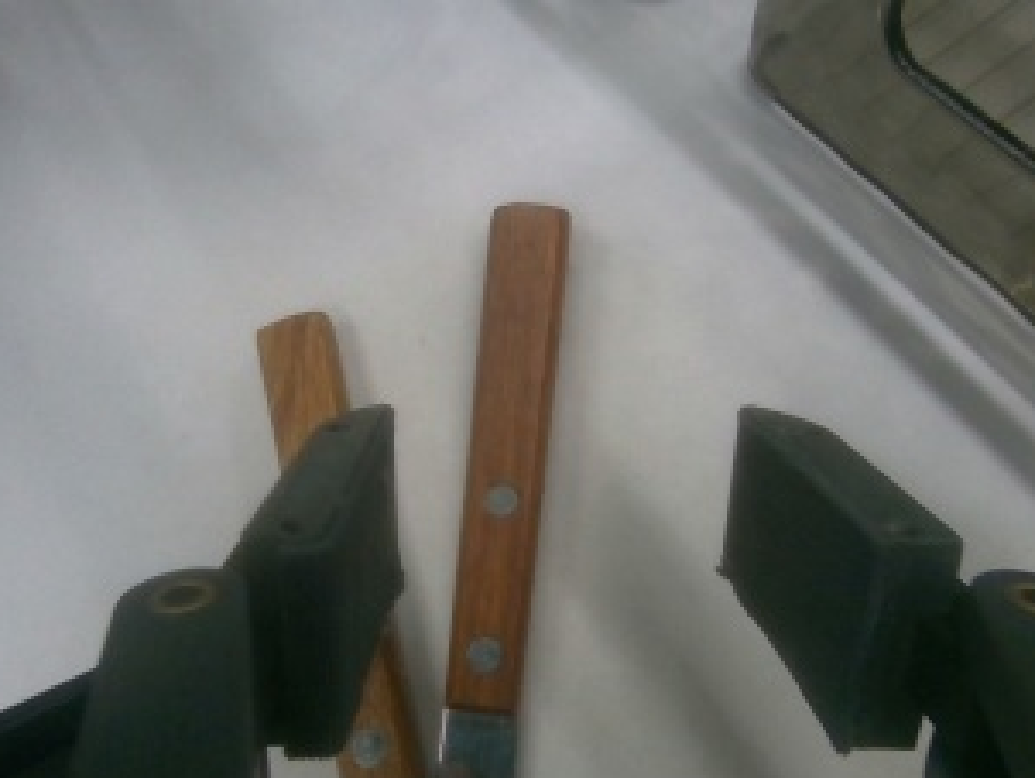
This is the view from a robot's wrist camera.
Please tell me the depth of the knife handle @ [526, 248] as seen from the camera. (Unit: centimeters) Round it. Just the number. 15
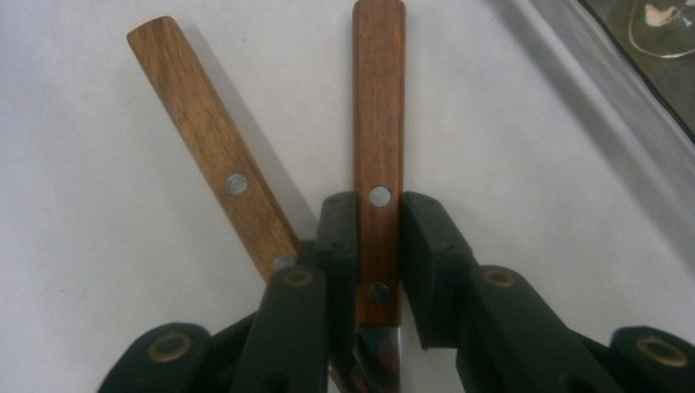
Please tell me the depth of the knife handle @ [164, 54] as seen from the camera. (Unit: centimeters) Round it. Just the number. 11
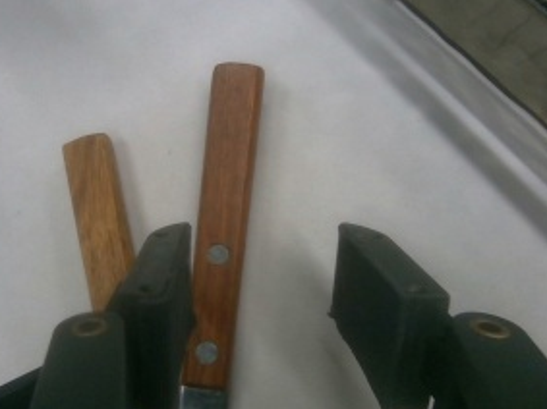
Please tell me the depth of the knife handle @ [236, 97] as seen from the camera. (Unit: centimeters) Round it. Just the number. 13
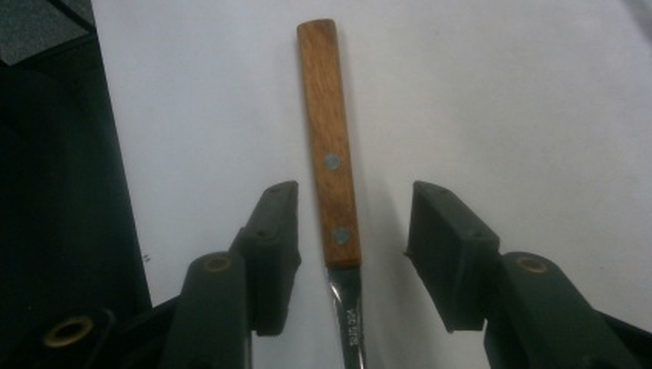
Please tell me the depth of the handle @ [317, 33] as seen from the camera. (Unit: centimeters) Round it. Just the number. 13
